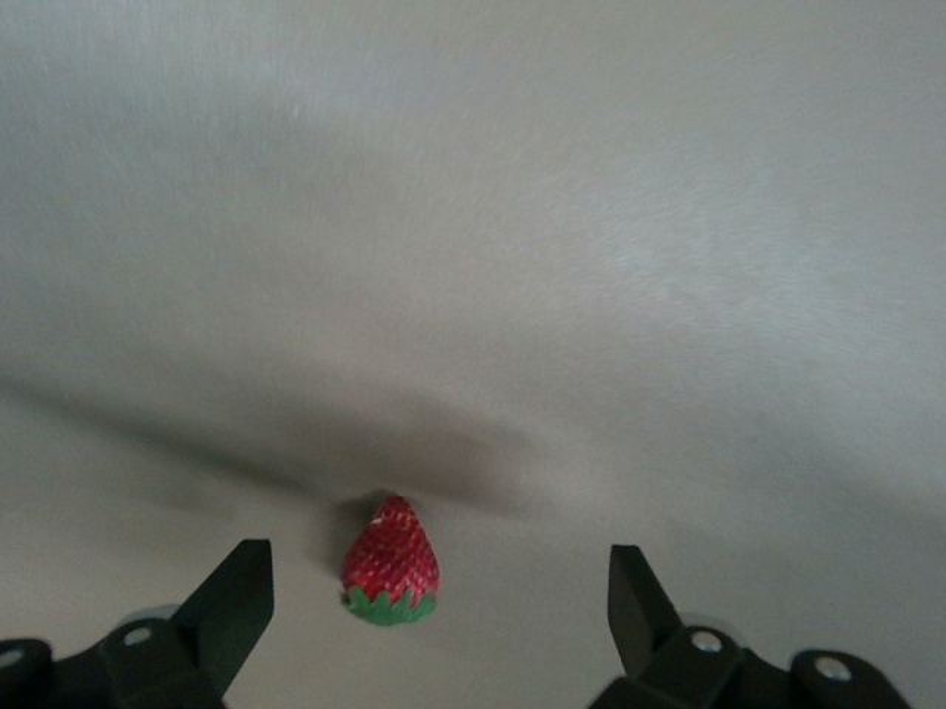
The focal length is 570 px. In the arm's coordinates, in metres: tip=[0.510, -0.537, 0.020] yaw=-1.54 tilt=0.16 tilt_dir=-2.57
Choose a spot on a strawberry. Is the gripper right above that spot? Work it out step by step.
Strawberry: at (392, 564)
Going straight down, the gripper lands at: (440, 557)
Error right in the picture: about -0.014 m
Error up in the picture: about 0.005 m
Picture right, in the arm's axes = (cos(yaw), sin(yaw)) = (cos(-1.54), sin(-1.54)) = (0.031, -1.000)
Picture up, in the arm's axes = (-sin(yaw), cos(yaw)) = (1.000, 0.031)
Move = error right * picture right + error up * picture up = -0.014 * (0.031, -1.000) + 0.005 * (1.000, 0.031) = (0.005, 0.014) m
Goal = tip + move = (0.510, -0.537) + (0.005, 0.014) = (0.515, -0.523) m
Length of the move = sqrt(0.005^2 + 0.014^2) = 0.015 m
Lined up (within 0.02 m)? 0.015 < 0.02, so yes
